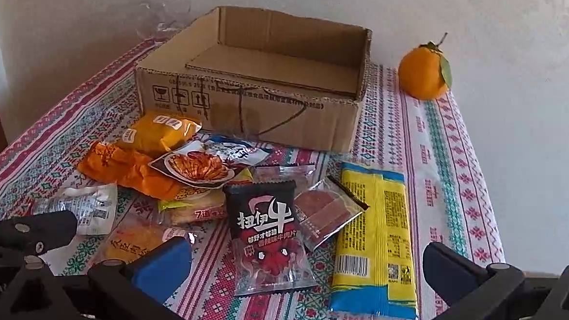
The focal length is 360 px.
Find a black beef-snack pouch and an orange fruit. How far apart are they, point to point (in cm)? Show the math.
Black beef-snack pouch: at (270, 258), depth ~ 25.0 cm
Orange fruit: at (423, 70), depth ~ 50.6 cm
Gap across the image ~ 28.4 cm
Depth gap = 50.6 - 25.0 = 25.6 cm
Straight-line distance = sqrt(gap across the image**2 + depth gap**2) = sqrt(28.4**2 + 25.6**2) = 38.2 cm
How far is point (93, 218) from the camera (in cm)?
25.8
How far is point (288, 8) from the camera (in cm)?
58.0
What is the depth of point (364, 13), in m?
0.57
